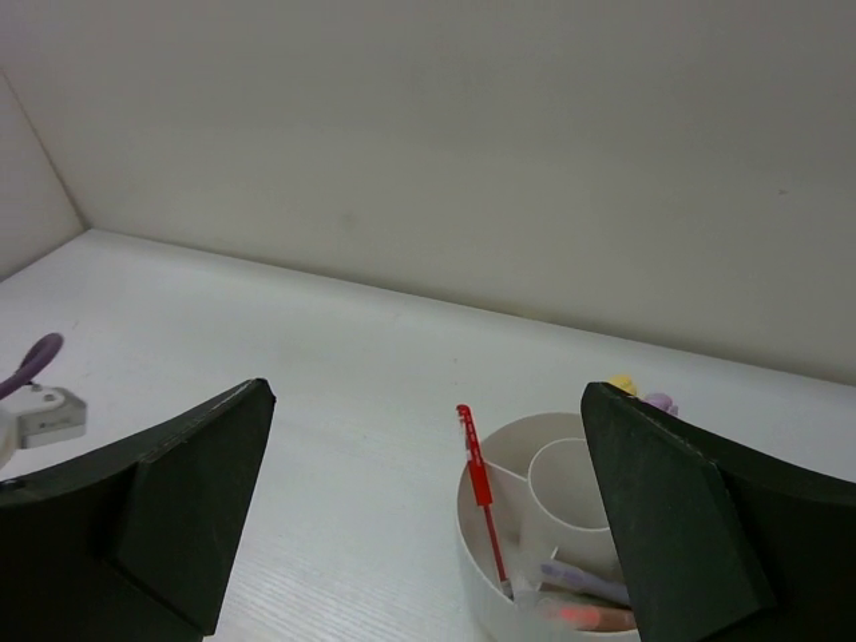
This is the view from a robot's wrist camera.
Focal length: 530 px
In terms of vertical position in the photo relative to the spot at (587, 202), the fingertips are further down.
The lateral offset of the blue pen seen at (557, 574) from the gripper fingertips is 73 mm right.
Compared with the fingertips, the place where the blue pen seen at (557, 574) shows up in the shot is lower.
